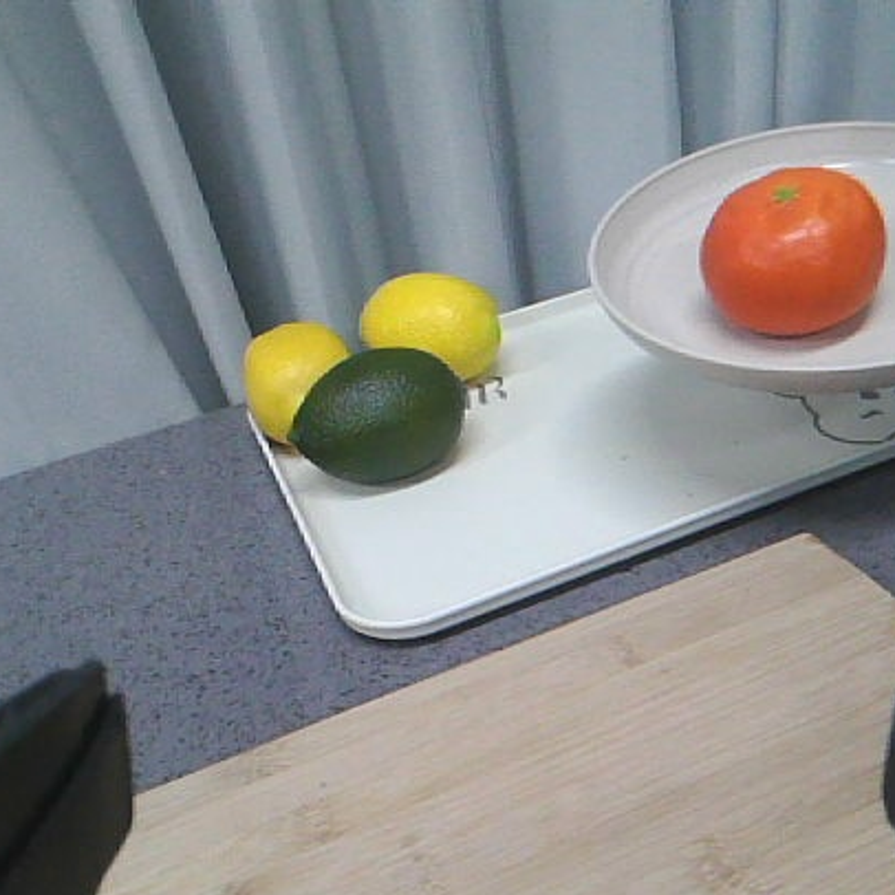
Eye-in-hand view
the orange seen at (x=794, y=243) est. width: 72mm
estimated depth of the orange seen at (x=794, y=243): 428mm
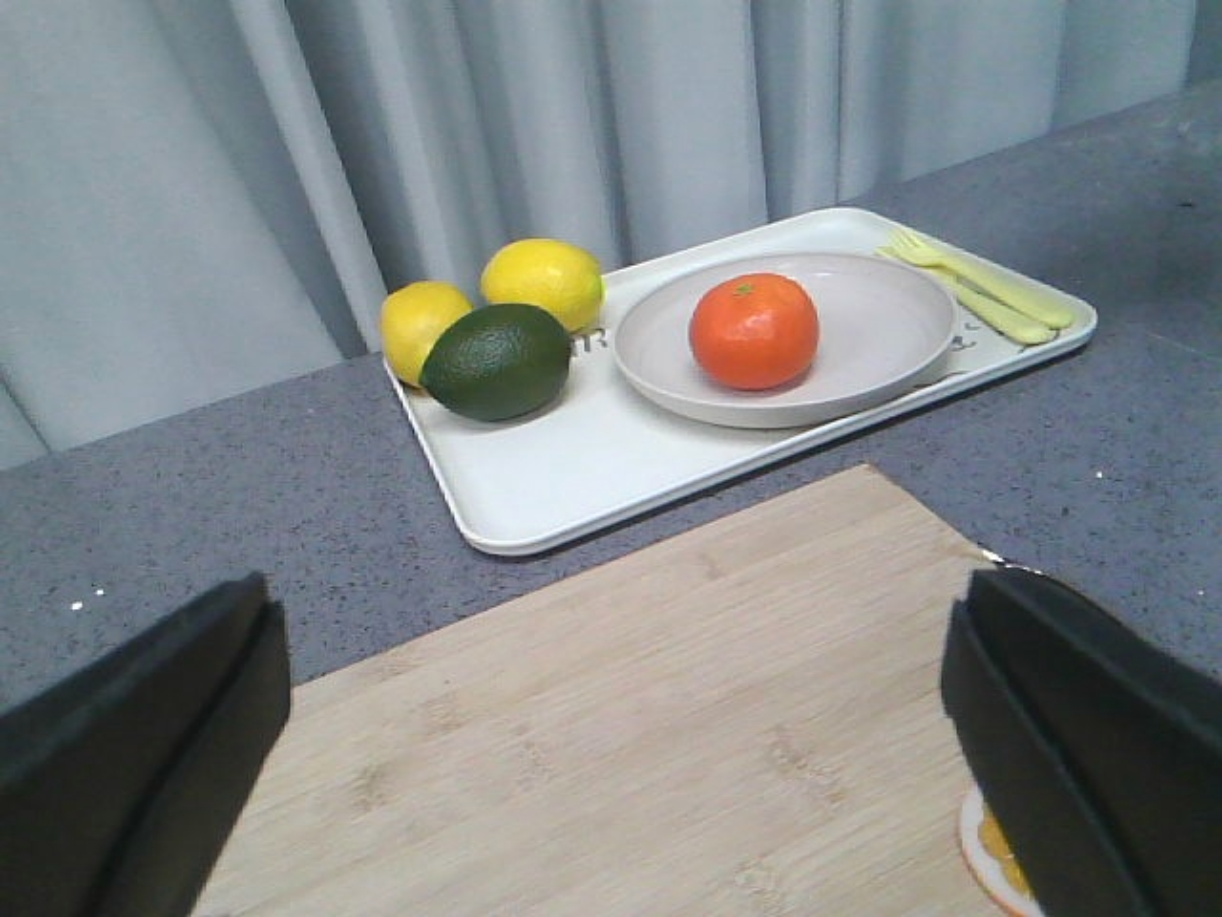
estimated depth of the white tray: 487mm
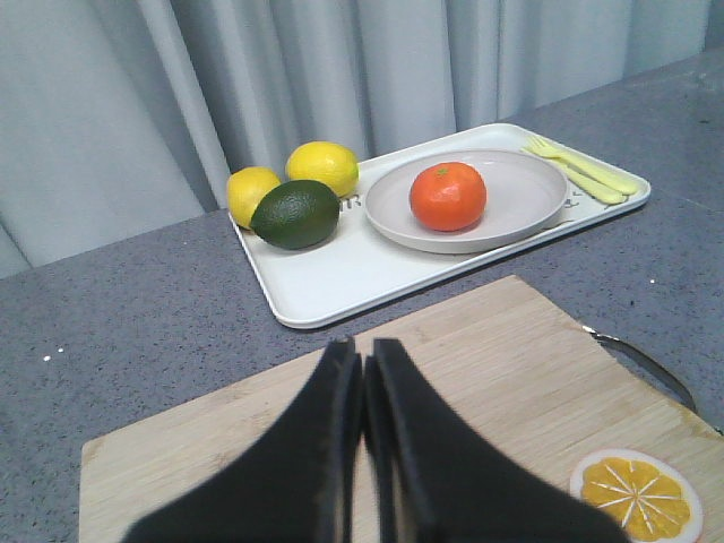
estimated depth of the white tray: 497mm
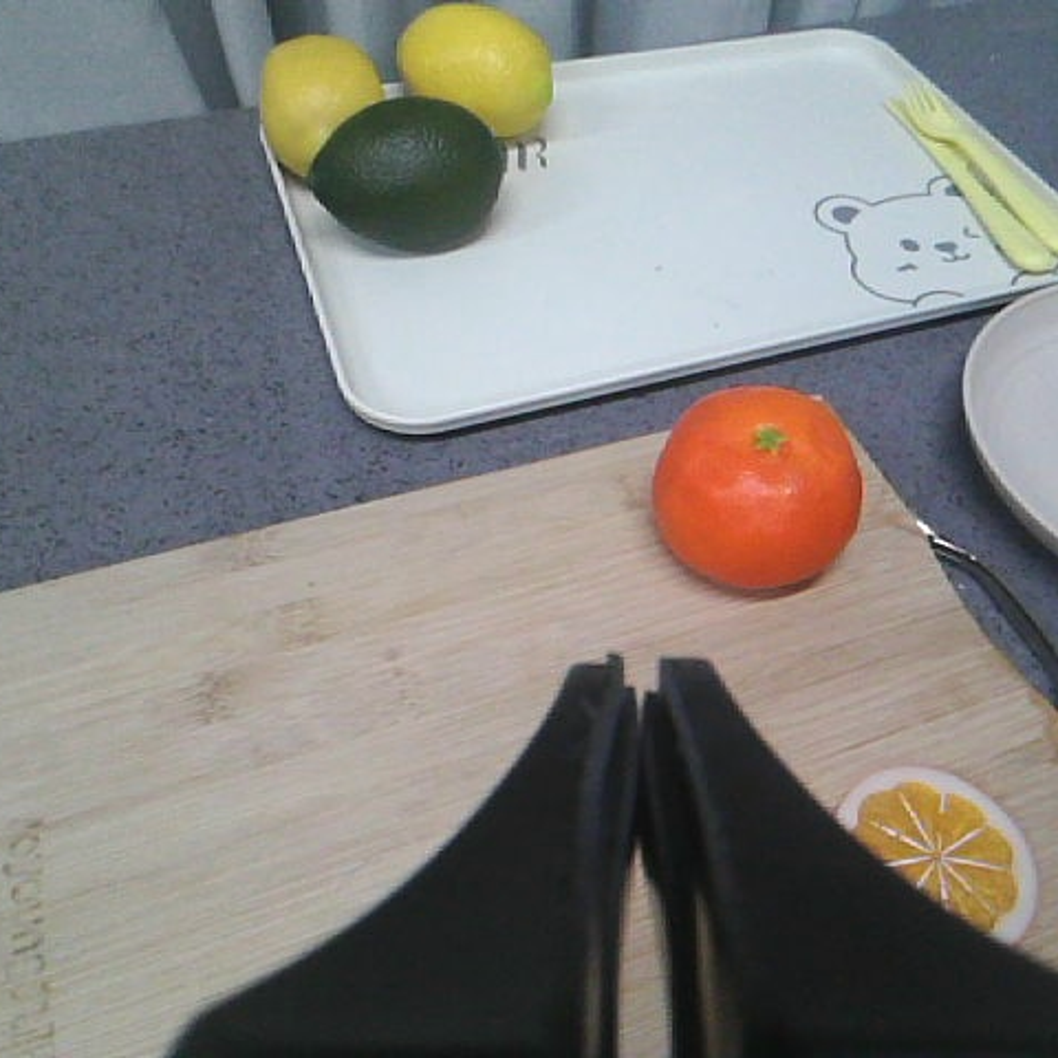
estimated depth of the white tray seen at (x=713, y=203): 556mm
